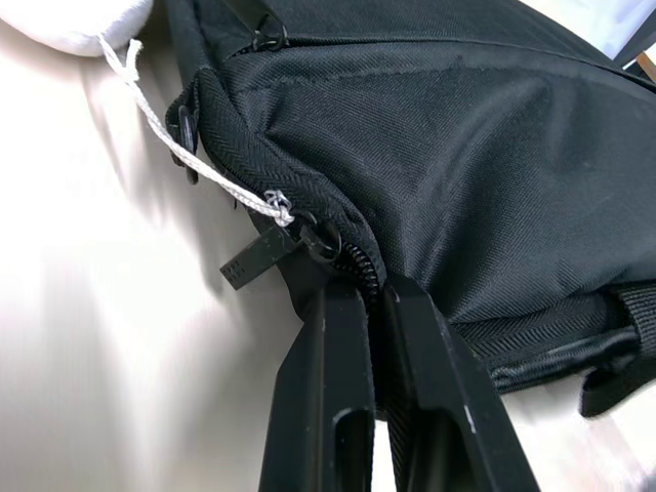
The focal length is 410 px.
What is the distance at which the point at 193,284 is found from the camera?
12.6cm

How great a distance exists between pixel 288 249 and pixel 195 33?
0.071 meters

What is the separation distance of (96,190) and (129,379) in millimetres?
62

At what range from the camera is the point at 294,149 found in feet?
0.331

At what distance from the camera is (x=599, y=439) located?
176mm

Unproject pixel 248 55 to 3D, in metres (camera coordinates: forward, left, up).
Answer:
(0.107, 0.021, 0.050)

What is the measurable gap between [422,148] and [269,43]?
51 mm

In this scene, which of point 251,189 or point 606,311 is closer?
point 251,189

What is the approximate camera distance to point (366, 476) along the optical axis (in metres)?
0.062

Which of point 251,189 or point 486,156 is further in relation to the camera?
point 486,156

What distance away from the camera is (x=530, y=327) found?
0.108 meters

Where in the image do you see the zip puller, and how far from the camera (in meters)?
(261,259), 0.093 meters

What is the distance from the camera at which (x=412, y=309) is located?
74 mm

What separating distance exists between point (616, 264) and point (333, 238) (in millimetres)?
104

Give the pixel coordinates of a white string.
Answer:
(175, 144)

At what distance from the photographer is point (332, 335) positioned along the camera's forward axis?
0.223ft

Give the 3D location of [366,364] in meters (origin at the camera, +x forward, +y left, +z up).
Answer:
(0.064, -0.006, -0.019)

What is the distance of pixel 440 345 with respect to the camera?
68 mm
